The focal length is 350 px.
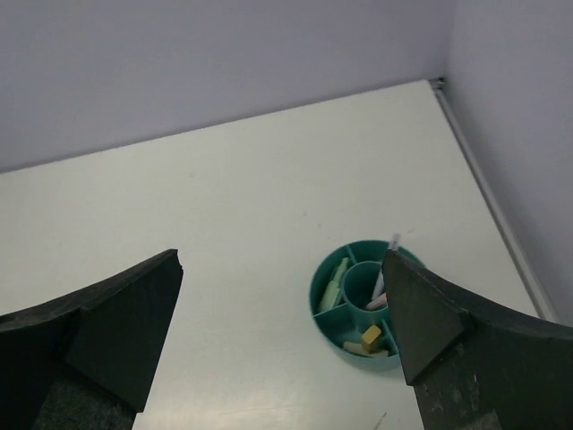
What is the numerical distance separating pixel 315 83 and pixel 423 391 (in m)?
0.728

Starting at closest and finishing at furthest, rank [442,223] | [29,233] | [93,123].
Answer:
[442,223], [29,233], [93,123]

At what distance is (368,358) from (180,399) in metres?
0.281

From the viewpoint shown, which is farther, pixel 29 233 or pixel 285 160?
pixel 29 233

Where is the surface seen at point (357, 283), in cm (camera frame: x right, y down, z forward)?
(7.7, 8.6, 42.7)

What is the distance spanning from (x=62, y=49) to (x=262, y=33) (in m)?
0.382

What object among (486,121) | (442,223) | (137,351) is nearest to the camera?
(137,351)

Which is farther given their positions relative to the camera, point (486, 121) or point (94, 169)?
point (94, 169)

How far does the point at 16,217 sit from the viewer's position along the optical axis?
0.788m

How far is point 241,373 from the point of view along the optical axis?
48.8 centimetres

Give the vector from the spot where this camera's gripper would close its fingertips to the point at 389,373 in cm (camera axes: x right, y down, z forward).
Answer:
(12.8, 18.6, 29.7)

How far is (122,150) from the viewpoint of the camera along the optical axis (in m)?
0.844

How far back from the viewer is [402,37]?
67.7cm

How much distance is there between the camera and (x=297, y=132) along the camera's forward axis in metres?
0.741

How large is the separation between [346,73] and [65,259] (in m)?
0.678

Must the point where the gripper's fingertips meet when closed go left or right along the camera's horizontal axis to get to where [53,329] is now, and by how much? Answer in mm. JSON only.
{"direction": "left", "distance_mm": 44}

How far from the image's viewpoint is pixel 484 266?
0.497 metres

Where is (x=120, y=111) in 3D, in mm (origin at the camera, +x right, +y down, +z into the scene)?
(-389, -226, 780)

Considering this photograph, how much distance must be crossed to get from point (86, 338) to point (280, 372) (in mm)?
439

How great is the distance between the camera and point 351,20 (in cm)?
64.6

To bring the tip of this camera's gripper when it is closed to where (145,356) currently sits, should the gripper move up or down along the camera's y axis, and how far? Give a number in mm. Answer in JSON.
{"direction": "down", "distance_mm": 28}

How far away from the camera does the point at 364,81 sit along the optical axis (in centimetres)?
75.4

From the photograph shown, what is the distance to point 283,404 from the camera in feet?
1.490

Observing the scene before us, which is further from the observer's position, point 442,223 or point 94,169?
point 94,169

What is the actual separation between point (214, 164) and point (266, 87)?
7.85 inches

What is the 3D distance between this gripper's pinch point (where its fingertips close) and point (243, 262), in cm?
45.2

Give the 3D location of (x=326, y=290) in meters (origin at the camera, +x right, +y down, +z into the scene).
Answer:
(0.041, 0.102, 0.458)
